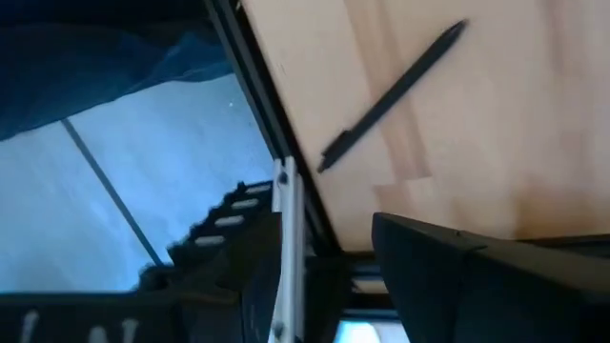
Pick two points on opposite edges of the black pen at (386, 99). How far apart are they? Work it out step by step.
True size ≈ 15.1 cm
Edge pixels: (318, 168), (466, 20)
Size in the image = √((466 − 318)² + (168 − 20)²) = 209 px
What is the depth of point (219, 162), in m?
1.297
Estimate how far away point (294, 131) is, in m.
0.269
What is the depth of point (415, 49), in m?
0.203
